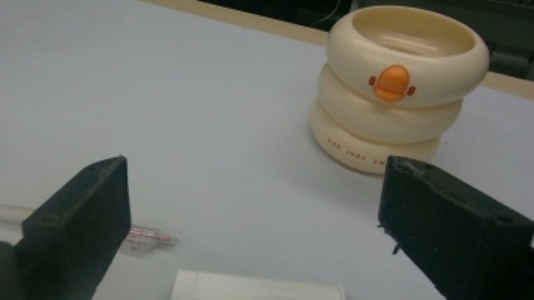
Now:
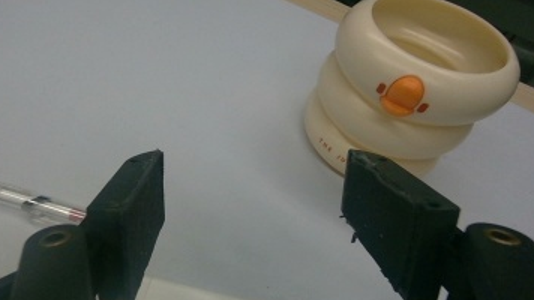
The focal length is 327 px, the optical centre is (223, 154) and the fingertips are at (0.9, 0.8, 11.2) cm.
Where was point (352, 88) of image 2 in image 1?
[348, 88]
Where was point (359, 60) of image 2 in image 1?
[349, 62]
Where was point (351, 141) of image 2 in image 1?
[357, 136]
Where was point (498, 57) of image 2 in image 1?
[467, 44]
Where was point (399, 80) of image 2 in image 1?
[386, 70]
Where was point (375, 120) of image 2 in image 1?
[374, 112]
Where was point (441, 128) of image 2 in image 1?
[433, 108]
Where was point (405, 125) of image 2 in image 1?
[402, 111]
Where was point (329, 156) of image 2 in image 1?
[338, 153]
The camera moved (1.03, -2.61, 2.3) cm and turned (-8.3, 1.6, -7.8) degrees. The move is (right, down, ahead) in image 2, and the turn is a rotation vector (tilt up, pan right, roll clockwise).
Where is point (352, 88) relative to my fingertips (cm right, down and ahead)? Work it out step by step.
Same point in image 1: (348, 88)
Lens distortion: small
With the camera's turn undone = (348, 88) rotated by (8.3, -1.6, 7.8) degrees = (353, 56)
Shift in y = 56 - 88 = -32 px
Pixels from centre = 56 - 154 = -98 px
Depth = (focal length × move down - pixels from centre × move ahead) / shift = (327 × (-2.61) - (-98) × 2.3) / (-32) = (-853.47 - (-225.4)) / (-32) = -628.07 / (-32) = 19.6 cm
Right of the camera = (x - centre x) × depth / focal length = (352 - 223) × 19.6 / 327 = 7.7 cm
Down from the camera = (y - centre y) × depth / focal length = (88 - 154) × 19.6 / 327 = -4.0 cm
From the fingertips = (right, down, depth) - fingertips = (7.7, -4.0, 19.6) - (0.9, 0.8, 11.2) = (6.8, -4.8, 8.4) cm
Would the fingertips close on that exact spot? no
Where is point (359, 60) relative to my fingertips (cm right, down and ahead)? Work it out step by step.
Same point in image 1: (349, 62)
Lens distortion: small
With the camera's turn undone = (349, 62) rotated by (8.3, -1.6, 7.8) degrees = (360, 28)
Shift in y = 28 - 60 = -32 px
Pixels from centre = 28 - 154 = -126 px
Depth = (focal length × move down - pixels from centre × move ahead) / shift = (327 × (-2.61) - (-126) × 2.3) / (-32) = (-853.47 - (-289.8)) / (-32) = -563.67 / (-32) = 17.6 cm
Right of the camera = (x - centre x) × depth / focal length = (359 - 223) × 17.6 / 327 = 7.3 cm
Down from the camera = (y - centre y) × depth / focal length = (60 - 154) × 17.6 / 327 = -5.1 cm
From the fingertips = (right, down, depth) - fingertips = (7.3, -5.1, 17.6) - (0.9, 0.8, 11.2) = (6.4, -5.9, 6.4) cm
Would the fingertips close on that exact spot? no
